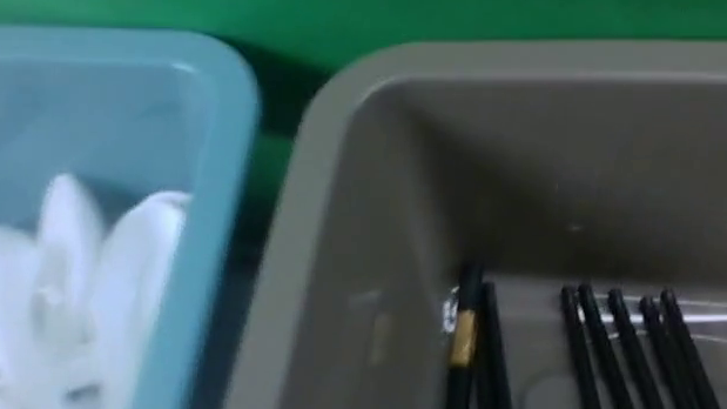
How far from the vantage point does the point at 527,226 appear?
1.042 feet

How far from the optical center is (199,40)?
11.74 inches

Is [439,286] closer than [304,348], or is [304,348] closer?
[304,348]

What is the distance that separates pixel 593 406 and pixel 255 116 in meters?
0.129

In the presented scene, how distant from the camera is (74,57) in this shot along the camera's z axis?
30.5cm

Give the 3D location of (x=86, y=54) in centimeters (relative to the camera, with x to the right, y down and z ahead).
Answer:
(-7.9, -4.3, 30.4)

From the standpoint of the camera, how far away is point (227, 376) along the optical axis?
273 mm

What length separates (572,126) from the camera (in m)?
0.275

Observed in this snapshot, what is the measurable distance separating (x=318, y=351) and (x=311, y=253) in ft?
0.082

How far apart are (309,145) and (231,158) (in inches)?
0.84

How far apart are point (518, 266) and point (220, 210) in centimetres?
10.7

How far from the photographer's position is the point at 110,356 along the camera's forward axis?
31.5 centimetres

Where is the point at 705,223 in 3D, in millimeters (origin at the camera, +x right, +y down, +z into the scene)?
(94, 5, 296)

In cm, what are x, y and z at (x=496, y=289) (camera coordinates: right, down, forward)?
(4.3, 2.7, 34.2)

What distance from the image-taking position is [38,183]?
14.29 inches

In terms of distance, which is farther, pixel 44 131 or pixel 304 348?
pixel 44 131

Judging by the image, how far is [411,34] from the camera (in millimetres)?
285

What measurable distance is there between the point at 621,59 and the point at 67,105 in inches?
6.46

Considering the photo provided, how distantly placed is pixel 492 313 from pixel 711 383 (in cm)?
6.7

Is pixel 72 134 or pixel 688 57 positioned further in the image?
pixel 72 134

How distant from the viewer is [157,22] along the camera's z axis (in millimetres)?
299
